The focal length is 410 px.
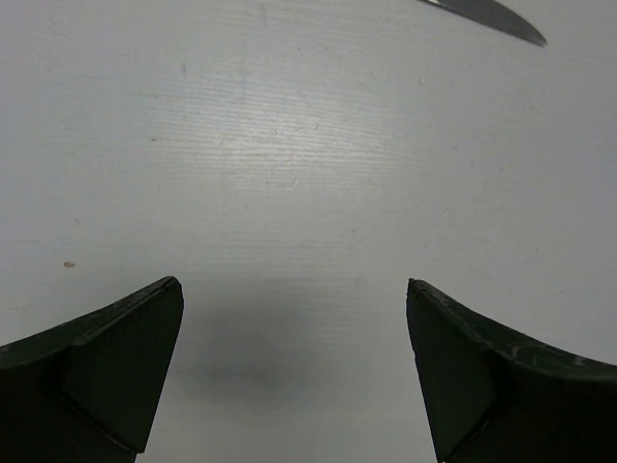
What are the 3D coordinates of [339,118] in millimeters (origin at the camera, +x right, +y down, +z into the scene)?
(22, -79, 286)

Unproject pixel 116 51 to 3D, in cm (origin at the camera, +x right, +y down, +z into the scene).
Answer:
(-12.5, -11.7, 26.4)

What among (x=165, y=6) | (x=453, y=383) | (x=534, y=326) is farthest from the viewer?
(x=534, y=326)

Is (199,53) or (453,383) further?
(199,53)

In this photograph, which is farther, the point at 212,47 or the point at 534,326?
the point at 534,326

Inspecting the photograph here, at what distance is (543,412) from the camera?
0.062m

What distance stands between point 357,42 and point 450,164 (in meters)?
0.109

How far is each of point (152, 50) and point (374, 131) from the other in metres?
0.159

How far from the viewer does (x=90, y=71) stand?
262 mm

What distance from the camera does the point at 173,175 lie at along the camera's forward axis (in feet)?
0.897

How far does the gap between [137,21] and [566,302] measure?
375 millimetres

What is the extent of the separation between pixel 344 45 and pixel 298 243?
141mm

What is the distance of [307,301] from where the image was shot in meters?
0.291

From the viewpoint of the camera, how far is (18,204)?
26.2 centimetres

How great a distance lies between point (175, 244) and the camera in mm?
277

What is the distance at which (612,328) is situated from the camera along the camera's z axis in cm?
32.6

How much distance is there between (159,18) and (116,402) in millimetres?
252

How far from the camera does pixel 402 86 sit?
0.290 metres

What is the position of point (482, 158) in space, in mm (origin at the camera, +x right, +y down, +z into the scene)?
(129, -54, 302)

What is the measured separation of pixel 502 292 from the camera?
31.1cm

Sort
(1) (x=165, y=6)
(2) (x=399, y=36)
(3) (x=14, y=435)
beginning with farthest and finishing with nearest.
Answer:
1. (2) (x=399, y=36)
2. (1) (x=165, y=6)
3. (3) (x=14, y=435)

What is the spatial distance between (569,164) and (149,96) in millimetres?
312

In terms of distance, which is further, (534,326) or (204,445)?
(534,326)
